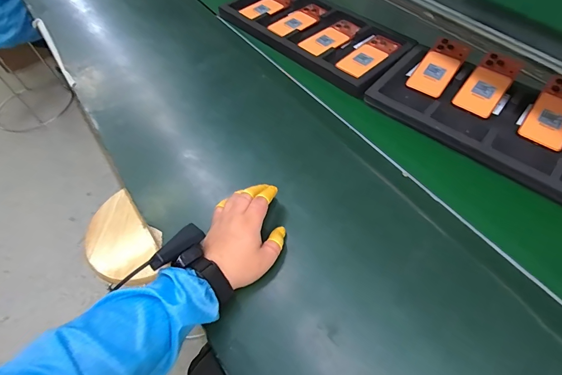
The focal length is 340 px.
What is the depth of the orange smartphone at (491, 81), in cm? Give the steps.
Edge pixels: (505, 55), (467, 111)
Actual size across the line of sight ≈ 13.9 cm
Apparent size = √((505 - 467)² + (111 - 55)²) = 68 px
Depth = focal length × actual size / apparent size = 340 × 13.9 / 68 = 69.5 cm
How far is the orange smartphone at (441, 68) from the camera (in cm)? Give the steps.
Edge pixels: (456, 41), (420, 92)
Actual size across the line of sight ≈ 13.4 cm
Apparent size = √((456 - 420)² + (92 - 41)²) = 62 px
Depth = focal length × actual size / apparent size = 340 × 13.4 / 62 = 73.5 cm
